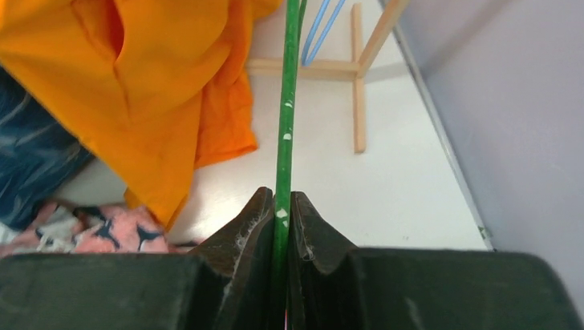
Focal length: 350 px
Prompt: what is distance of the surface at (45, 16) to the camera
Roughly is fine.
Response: The surface at (45, 16) lies at roughly 18 centimetres from the camera.

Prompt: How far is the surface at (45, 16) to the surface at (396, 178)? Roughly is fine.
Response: In the real scene, the surface at (45, 16) and the surface at (396, 178) are separated by 50 centimetres, point to point.

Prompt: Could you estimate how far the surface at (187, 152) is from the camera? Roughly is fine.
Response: In camera coordinates, the surface at (187, 152) has a depth of 47 centimetres.

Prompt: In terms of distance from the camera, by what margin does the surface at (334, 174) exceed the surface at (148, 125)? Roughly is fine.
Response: The range offset of the surface at (334, 174) beyond the surface at (148, 125) is 22 centimetres.

